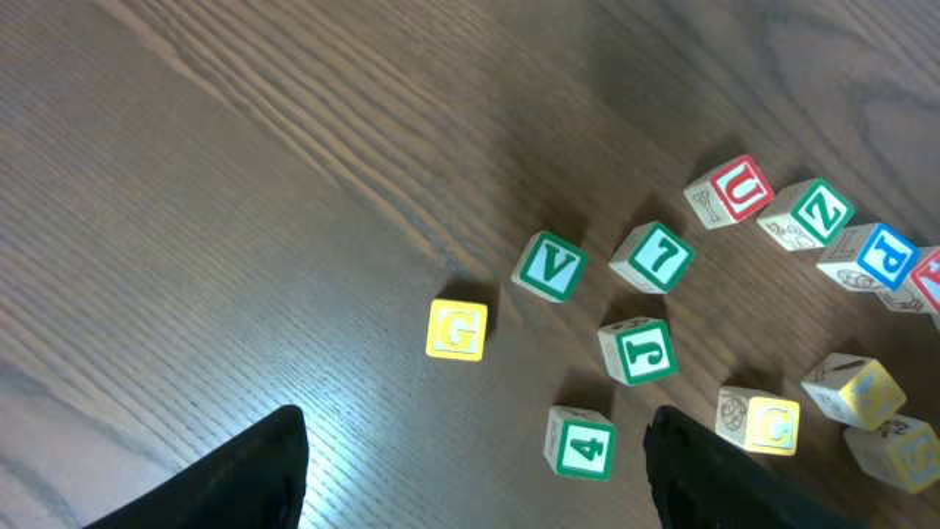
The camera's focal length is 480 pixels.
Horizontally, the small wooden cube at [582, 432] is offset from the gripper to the right.
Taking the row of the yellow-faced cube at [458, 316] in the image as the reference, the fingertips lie below it.
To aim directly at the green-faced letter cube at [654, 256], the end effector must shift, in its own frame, down.
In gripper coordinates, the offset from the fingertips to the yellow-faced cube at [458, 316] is 0.7 centimeters to the left, 6.4 centimeters down and 14.5 centimeters forward.
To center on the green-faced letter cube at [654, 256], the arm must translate right.
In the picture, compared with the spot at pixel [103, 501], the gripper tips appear higher.
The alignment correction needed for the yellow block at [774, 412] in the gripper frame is 16.7 centimeters to the right and 11.6 centimeters down.
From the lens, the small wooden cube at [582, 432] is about 25.5 centimeters away.
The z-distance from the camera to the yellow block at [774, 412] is 26.2 centimeters.
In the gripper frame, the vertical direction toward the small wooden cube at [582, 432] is down.
